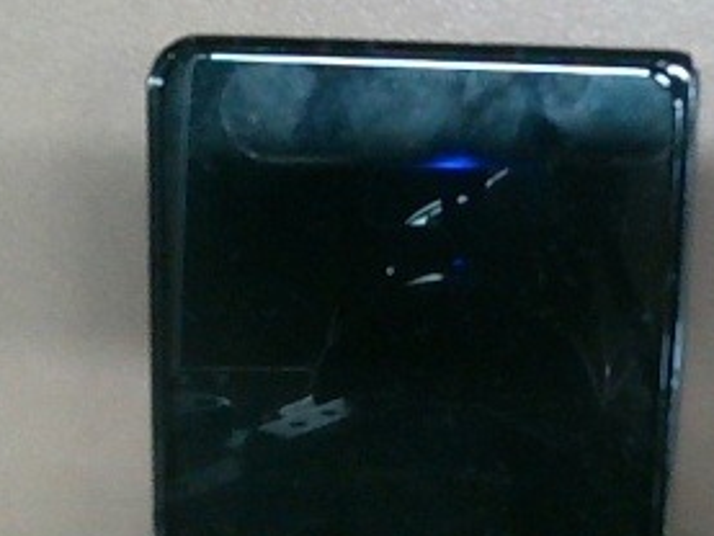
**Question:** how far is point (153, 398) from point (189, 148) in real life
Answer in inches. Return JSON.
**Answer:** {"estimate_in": 1.4}

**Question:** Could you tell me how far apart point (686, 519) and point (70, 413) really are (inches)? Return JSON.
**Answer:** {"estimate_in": 3.7}

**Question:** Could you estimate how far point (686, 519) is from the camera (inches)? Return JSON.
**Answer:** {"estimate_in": 5.5}

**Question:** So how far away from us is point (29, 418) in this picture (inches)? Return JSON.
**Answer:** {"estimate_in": 6.3}

